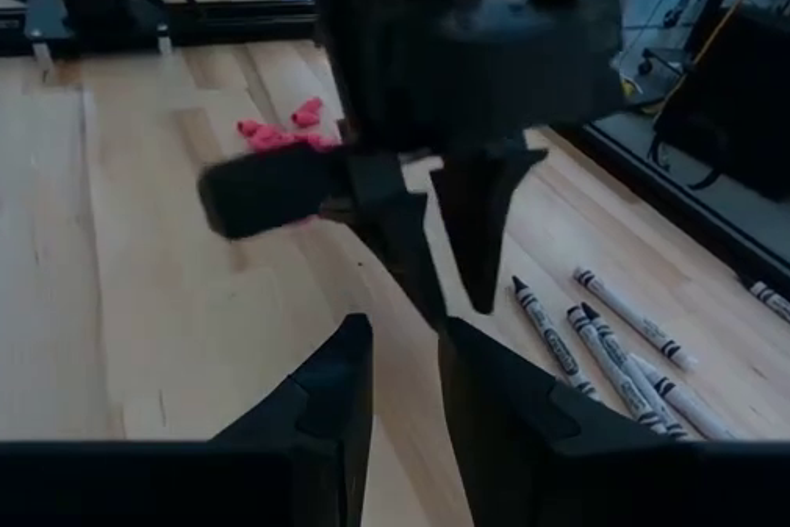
Query: Is the grey crayon located at (532, 307) on the left or right of the gripper as seen in the photo?
Result: Right.
